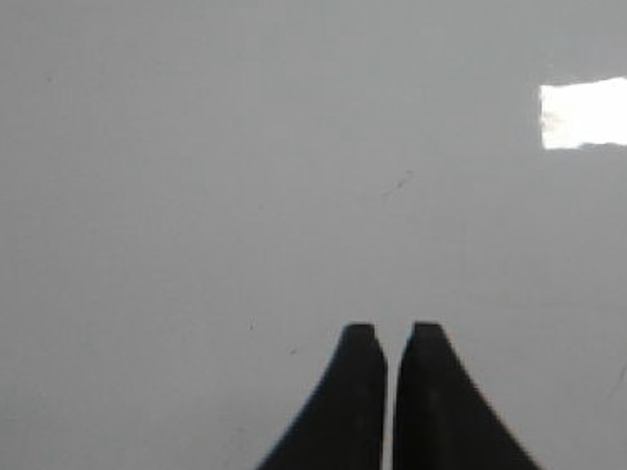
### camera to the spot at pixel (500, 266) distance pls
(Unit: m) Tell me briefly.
From the lens, the spot at pixel (500, 266) is about 0.289 m away.

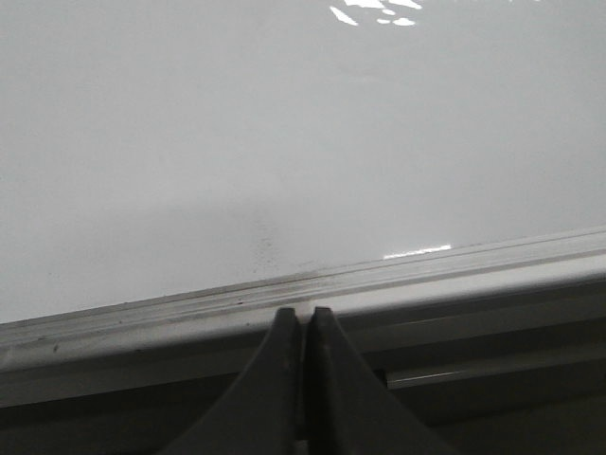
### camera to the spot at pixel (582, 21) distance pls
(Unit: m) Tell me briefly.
From the lens, the spot at pixel (582, 21) is about 0.183 m away.

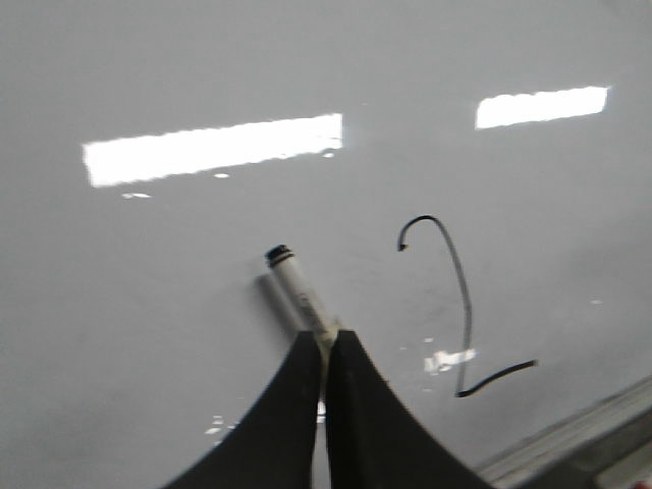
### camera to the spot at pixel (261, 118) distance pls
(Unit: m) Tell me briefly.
From the lens, the spot at pixel (261, 118) is about 0.321 m away.

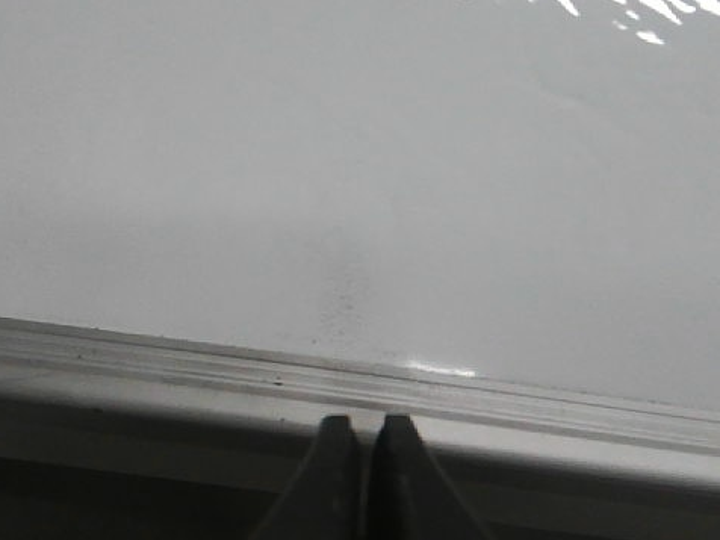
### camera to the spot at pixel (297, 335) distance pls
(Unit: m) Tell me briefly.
From the lens, the spot at pixel (297, 335) is about 0.185 m away.

